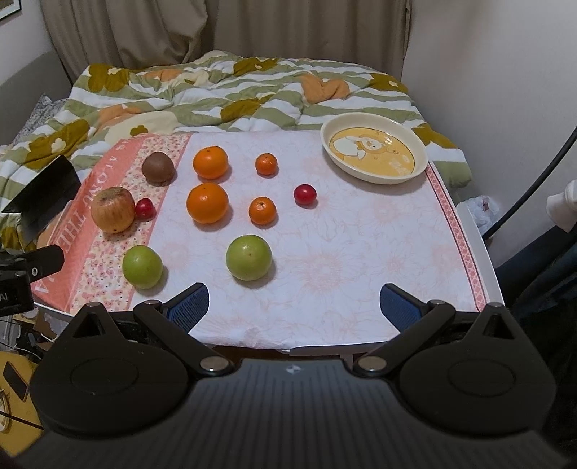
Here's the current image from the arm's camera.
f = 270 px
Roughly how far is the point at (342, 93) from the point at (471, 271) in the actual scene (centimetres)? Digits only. 88.7
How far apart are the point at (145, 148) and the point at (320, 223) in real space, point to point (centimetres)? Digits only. 38.0
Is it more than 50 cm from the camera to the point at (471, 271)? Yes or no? No.
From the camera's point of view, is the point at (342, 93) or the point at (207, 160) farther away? point at (342, 93)
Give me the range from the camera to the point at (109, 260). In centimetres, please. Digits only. 31.9
